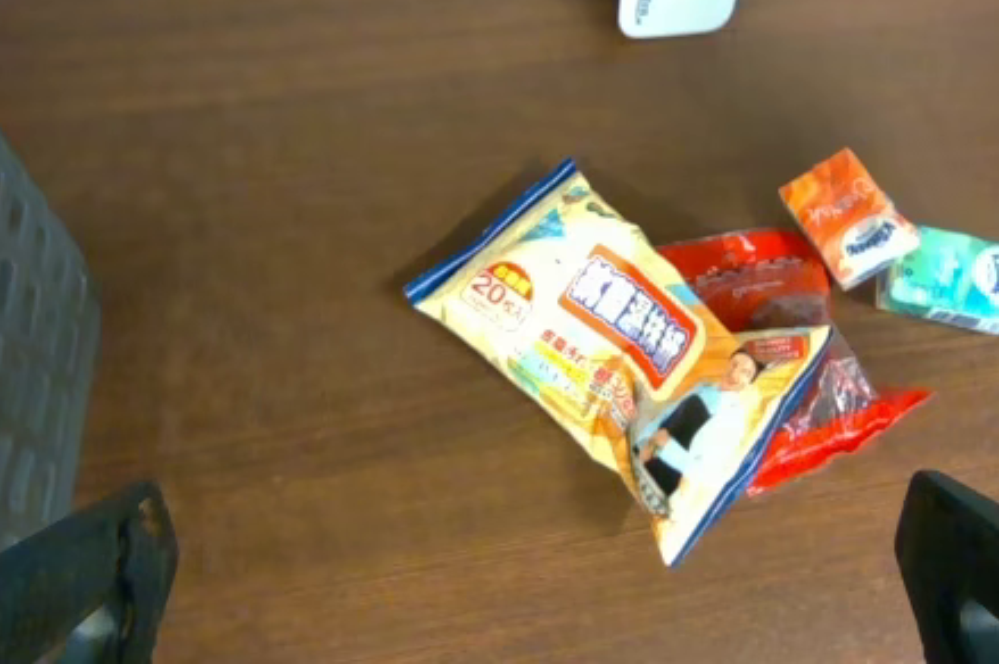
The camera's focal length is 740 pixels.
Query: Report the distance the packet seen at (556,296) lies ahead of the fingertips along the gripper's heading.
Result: Approx. 0.285 m.
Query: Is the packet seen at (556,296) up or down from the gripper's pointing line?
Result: Down.
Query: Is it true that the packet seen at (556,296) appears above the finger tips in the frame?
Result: Yes.
